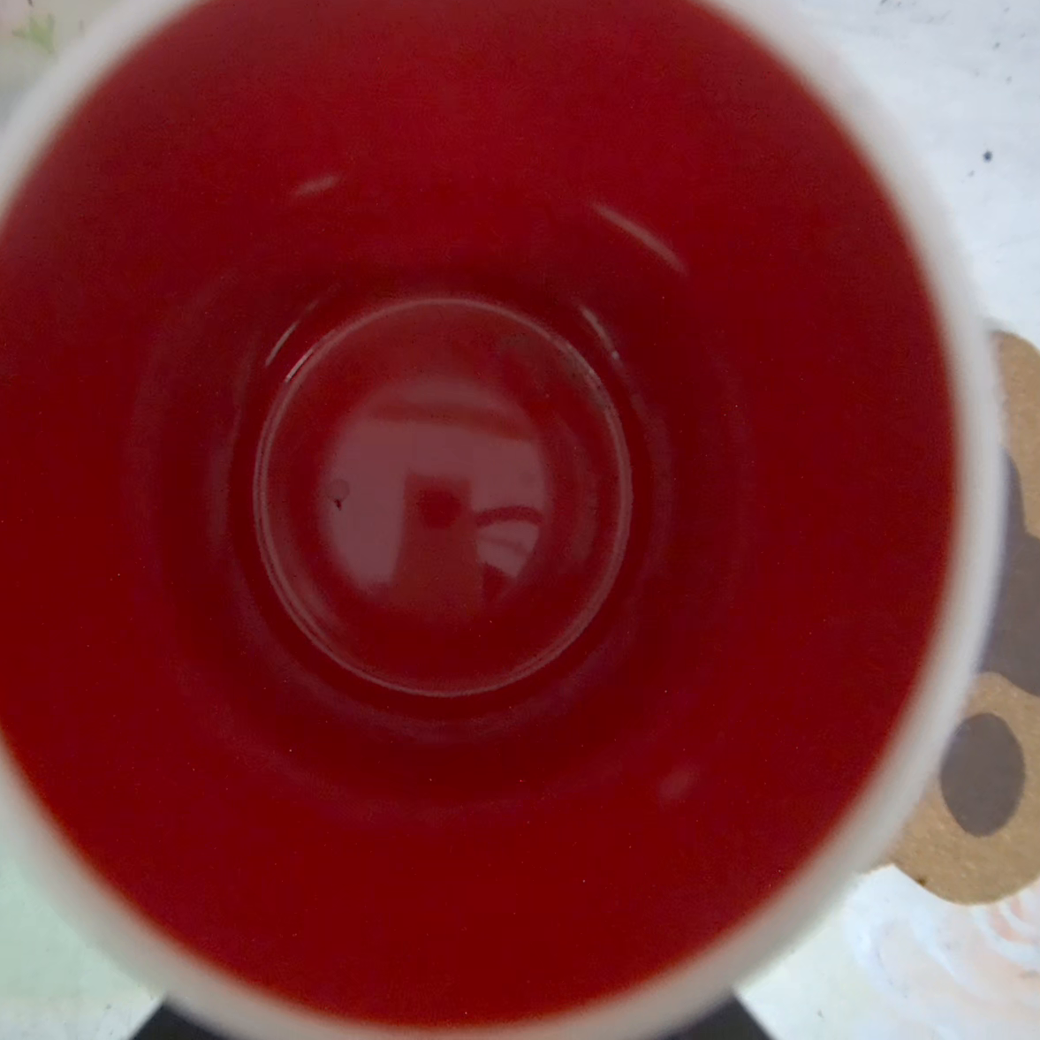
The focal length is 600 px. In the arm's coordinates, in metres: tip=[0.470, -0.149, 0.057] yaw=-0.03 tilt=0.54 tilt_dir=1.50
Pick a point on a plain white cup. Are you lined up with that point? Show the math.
Plain white cup: pixel (677, 993)
Going straight down, the gripper lands at: (441, 743)
Offset right in the image ≈ 0.017 m
Offset up in the image ≈ 0.012 m, ignoring height (the point only appears below the landing spot because of the viewpoint)
Image right, in the arm's axes = (cos(yaw), sin(yaw)) = (cos(-0.03), sin(-0.03)) = (1.000, -0.030)
Image up, in the arm's axes = (-sin(yaw), cos(yaw)) = (0.030, 1.000)
Move = offset right × image right + offset up × image up = 0.017 × (1.000, -0.030) + 0.012 × (0.030, 1.000) = (0.017, 0.011) m
Target = tip + move = (0.470, -0.149) + (0.017, 0.011) = (0.487, -0.138) m
Length of the move = √(0.017² + 0.011²) = 0.02025 m
Lined up (within 0.02 m)? 0.02025 ≥ 0.02, so no
